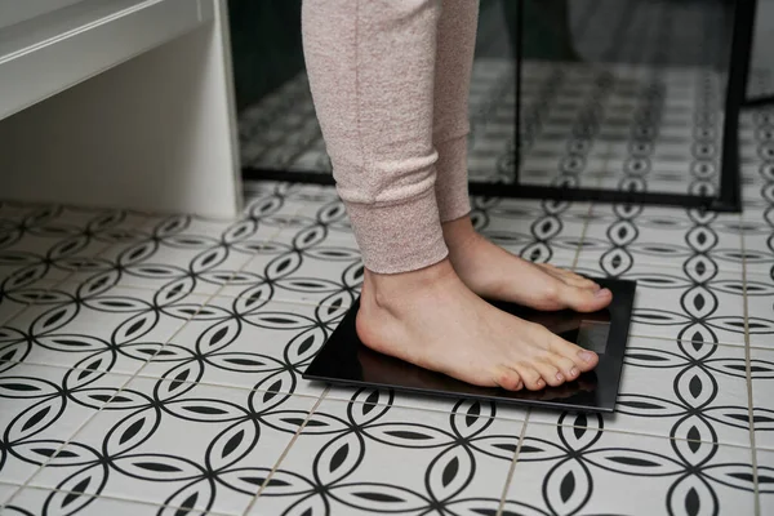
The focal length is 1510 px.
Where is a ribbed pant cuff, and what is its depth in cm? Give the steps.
Position in the image: (399, 234)
Edge pixels: (355, 231), (443, 236)
Apparent size = sqrt((443 - 355)^2 + (236 - 231)^2) = 88 px
Actual size: about 8.4 cm
Distance from the camera = focal length * actual size / apparent size = 1510 * 8.4 / 88 = 144.1 cm
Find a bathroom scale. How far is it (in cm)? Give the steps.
Position in the image: (427, 382)
Edge pixels: (303, 374), (623, 348)
Apparent size = sqrt((623 - 303)^2 + (374 - 348)^2) = 321 px
Actual size: about 32.2 cm
Distance from the camera = focal length * actual size / apparent size = 1510 * 32.2 / 321 = 151.5 cm
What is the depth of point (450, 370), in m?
1.472
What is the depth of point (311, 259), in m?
1.816
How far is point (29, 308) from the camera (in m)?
1.692
